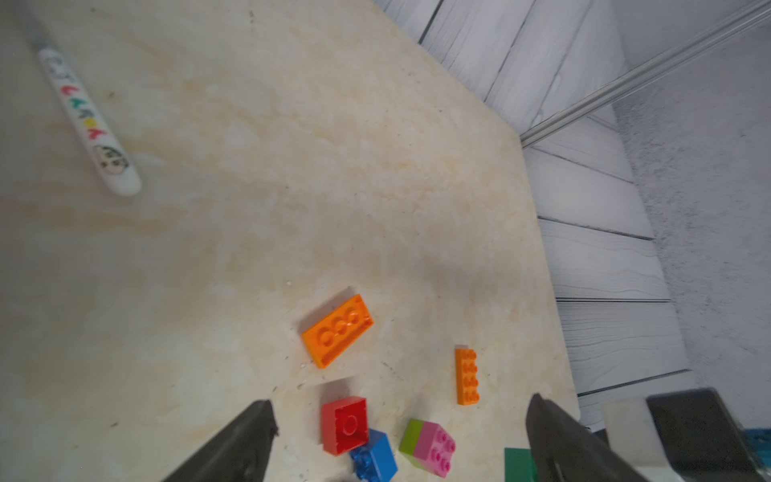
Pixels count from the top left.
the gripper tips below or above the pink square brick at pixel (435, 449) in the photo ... Above
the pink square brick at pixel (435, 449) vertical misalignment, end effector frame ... Down: 172 mm
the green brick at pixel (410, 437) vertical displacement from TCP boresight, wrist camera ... Down: 182 mm
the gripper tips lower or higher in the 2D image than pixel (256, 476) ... Higher
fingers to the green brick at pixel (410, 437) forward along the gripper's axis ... 100 mm
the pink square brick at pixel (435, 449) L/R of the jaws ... Right
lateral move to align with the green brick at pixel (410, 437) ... Right: 16 mm
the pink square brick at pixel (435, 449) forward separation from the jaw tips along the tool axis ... 84 mm
